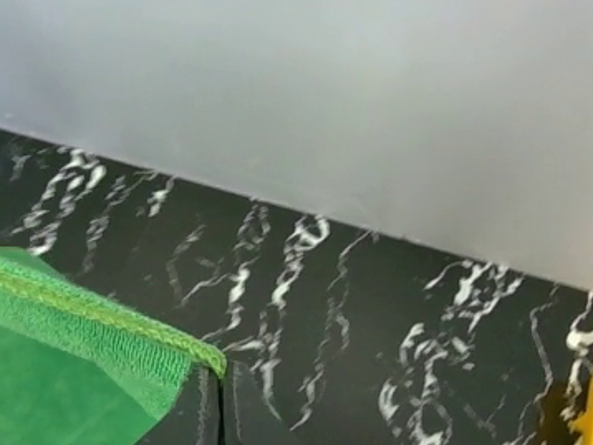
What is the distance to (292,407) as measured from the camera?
1.485 ft

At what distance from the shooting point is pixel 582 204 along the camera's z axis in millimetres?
445

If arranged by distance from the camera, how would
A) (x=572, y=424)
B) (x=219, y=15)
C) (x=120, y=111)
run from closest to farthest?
(x=219, y=15) → (x=572, y=424) → (x=120, y=111)

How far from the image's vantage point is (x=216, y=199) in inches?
21.89

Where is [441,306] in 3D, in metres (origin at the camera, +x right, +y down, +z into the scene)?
(0.109, 0.065, 0.502)

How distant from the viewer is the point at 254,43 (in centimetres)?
42.3

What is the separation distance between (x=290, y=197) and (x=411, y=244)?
104 millimetres

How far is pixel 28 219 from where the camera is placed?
1.779 feet

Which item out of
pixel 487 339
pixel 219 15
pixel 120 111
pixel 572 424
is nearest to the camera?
pixel 219 15

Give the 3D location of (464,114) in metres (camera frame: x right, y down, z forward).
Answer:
(0.101, -0.064, 0.417)

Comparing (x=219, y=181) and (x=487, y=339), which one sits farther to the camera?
(x=219, y=181)

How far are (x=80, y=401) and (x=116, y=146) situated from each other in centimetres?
23.0

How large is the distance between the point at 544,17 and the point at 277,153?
21.2cm

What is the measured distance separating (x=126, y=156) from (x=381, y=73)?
260 mm

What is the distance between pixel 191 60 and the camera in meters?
0.453

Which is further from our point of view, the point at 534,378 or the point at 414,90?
the point at 534,378

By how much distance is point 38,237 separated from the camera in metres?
0.531

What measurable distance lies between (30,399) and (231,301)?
166 mm

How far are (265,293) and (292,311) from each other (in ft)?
0.085

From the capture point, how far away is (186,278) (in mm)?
511

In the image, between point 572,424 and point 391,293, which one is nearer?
point 572,424

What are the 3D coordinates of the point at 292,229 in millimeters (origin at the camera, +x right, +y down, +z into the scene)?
(-4, 6, 540)

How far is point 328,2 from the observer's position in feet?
1.252
